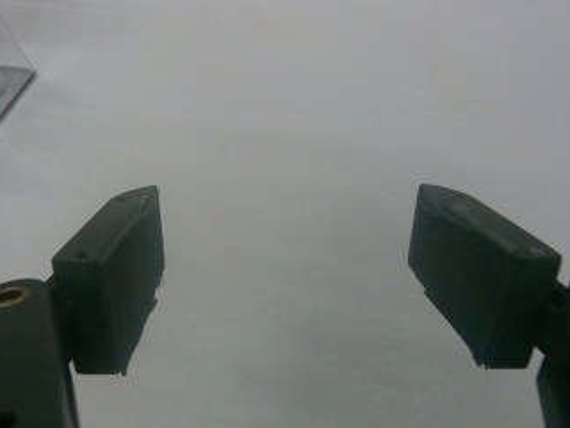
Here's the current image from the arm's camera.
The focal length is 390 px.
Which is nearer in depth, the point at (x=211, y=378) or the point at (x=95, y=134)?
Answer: point at (x=211, y=378)
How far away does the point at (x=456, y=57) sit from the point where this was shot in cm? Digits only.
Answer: 21.9
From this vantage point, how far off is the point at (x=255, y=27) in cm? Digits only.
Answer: 23.8
